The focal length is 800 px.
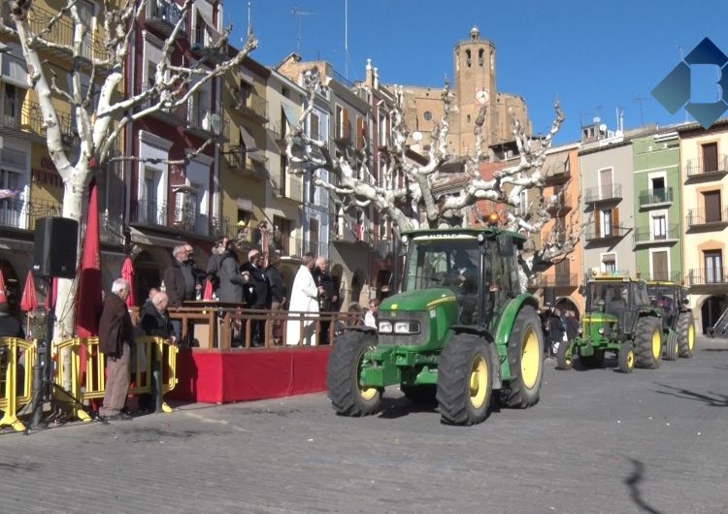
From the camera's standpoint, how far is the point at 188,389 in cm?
1159

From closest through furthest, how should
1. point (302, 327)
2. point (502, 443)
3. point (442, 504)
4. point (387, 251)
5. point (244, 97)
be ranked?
1. point (442, 504)
2. point (502, 443)
3. point (302, 327)
4. point (244, 97)
5. point (387, 251)

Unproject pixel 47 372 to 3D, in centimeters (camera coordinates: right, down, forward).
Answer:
(-361, 132, 913)

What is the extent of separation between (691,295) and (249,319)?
41.0 meters

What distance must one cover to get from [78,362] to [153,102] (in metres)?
16.3

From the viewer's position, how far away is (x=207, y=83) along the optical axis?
30.2 m

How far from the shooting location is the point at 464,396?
9461mm

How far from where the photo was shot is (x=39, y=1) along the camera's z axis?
22.2m

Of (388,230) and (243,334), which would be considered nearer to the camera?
(243,334)

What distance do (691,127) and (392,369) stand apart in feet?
138

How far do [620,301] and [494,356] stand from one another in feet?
37.6

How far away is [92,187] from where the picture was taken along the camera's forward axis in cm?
1063

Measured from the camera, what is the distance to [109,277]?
80.0ft

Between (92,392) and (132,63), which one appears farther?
(132,63)

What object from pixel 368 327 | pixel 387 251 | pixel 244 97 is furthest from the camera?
pixel 387 251

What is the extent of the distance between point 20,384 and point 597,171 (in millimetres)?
45992

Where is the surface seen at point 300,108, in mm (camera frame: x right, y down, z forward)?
(-3009, -7053, 37938)

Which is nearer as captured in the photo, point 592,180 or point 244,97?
point 244,97

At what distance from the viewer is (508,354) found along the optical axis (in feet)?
35.6

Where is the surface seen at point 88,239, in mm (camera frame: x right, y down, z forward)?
(-3600, -235, 10484)

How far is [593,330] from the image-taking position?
19.9 metres

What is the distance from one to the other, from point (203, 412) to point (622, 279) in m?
13.7

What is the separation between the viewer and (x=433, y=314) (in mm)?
10164
